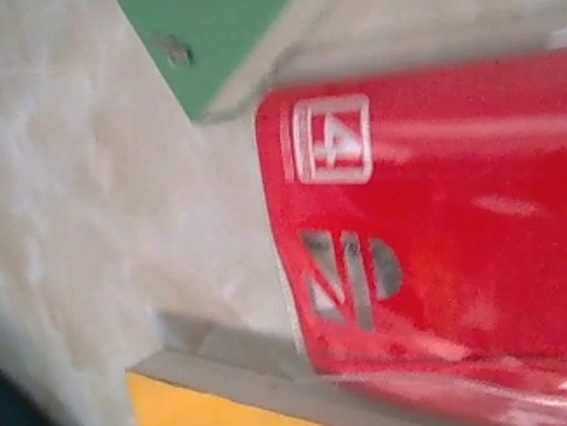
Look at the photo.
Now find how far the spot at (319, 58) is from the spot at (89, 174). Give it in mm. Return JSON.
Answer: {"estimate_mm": 118}
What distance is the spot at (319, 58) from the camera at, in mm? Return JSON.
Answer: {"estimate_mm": 161}
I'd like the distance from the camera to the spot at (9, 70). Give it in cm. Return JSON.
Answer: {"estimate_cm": 26.8}
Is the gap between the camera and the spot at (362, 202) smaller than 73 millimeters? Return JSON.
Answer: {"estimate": false}
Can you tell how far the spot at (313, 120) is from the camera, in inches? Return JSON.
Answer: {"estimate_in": 6.2}
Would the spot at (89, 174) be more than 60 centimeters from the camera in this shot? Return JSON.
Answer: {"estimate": false}
